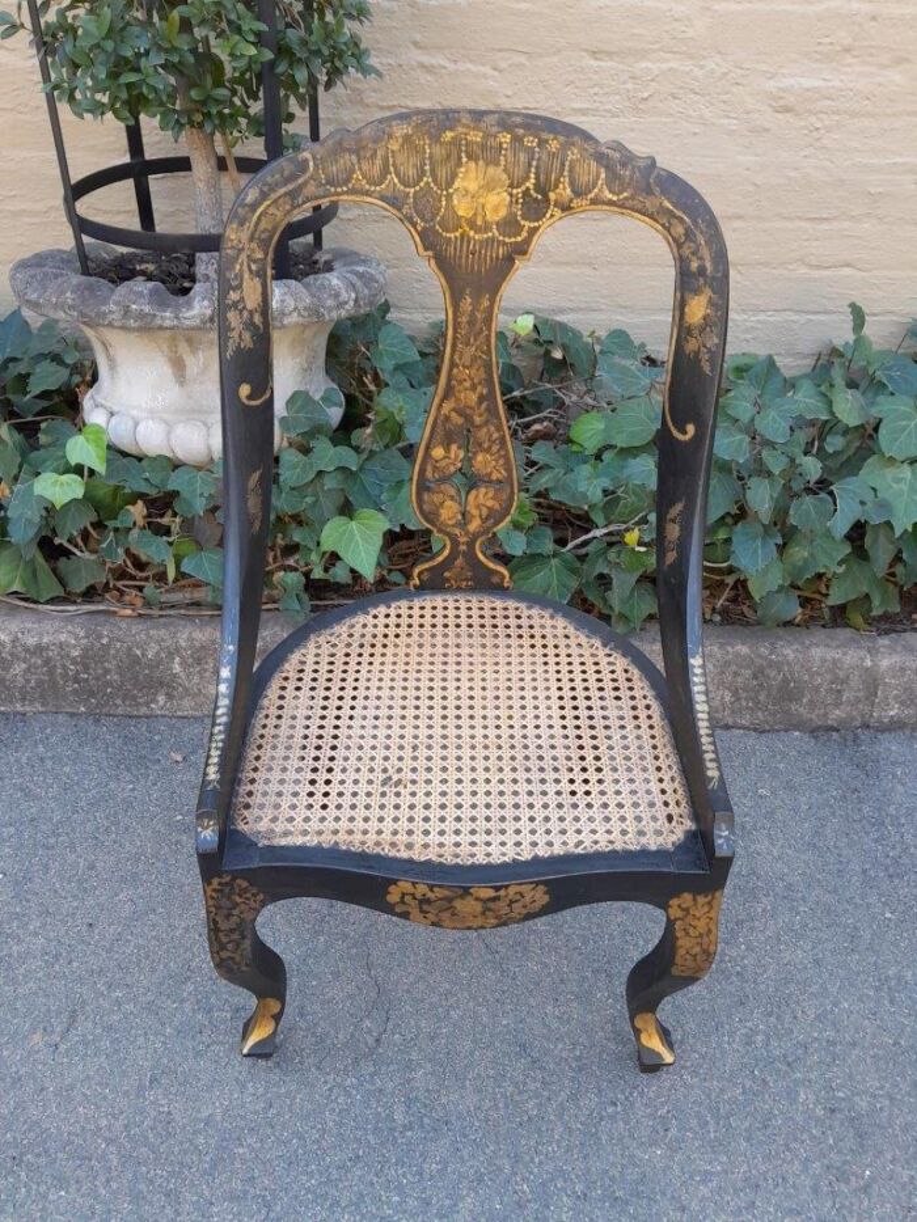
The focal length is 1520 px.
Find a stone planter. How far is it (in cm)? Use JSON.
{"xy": [185, 346], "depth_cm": 172.9}
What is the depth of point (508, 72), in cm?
189.3
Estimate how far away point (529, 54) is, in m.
1.88
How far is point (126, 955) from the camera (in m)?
1.56
